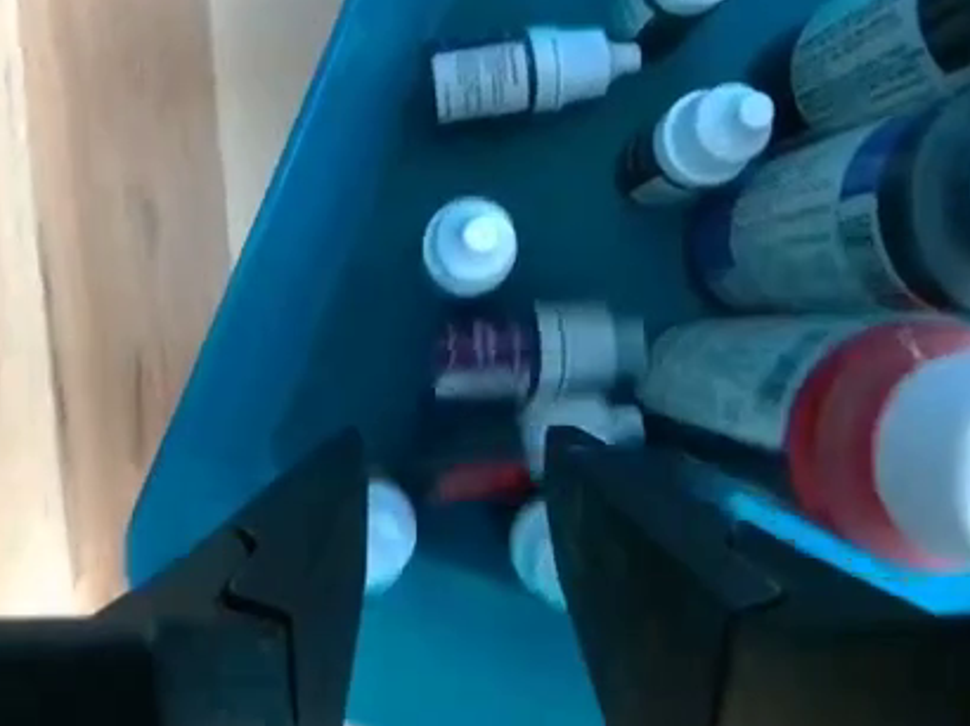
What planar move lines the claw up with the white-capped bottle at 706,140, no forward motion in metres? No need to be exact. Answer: Right 0.05m / up 0.04m
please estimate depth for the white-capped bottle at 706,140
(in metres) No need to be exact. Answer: 0.14m
